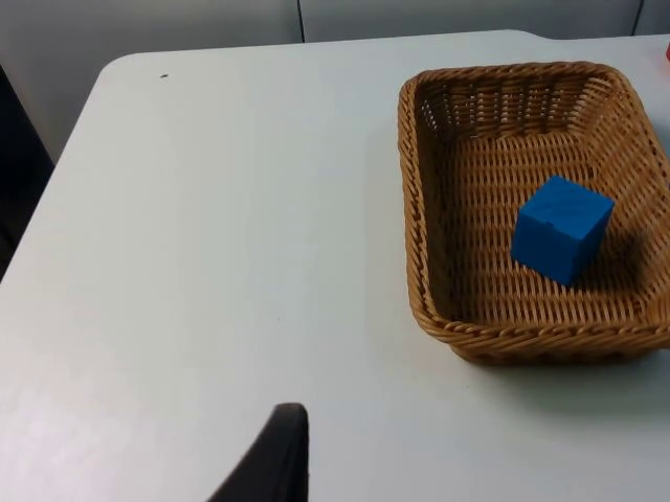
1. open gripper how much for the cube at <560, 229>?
2.6 in
